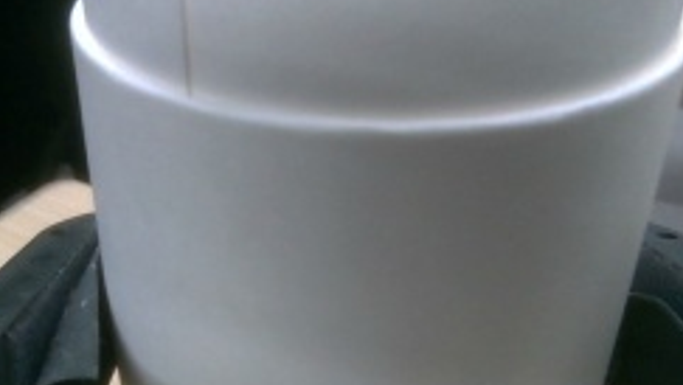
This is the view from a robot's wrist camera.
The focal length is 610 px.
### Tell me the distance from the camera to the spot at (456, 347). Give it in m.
Along the camera's viewing axis, the spot at (456, 347) is 0.063 m out.

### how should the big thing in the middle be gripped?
gently, so it doesn't get crushed

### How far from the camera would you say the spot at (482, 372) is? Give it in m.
From the lens, the spot at (482, 372) is about 0.065 m away.

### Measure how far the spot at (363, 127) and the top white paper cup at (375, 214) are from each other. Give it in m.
A string stretched from the spot at (363, 127) to the top white paper cup at (375, 214) would measure 0.008 m.

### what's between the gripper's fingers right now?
a white cup is between the dark fingers, and it looks like they're holding it.

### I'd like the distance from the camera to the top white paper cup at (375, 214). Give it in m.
The distance between the lens and the top white paper cup at (375, 214) is 0.055 m.

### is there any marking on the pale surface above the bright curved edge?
yeah, there's a thin vertical line like a seam toward the left.

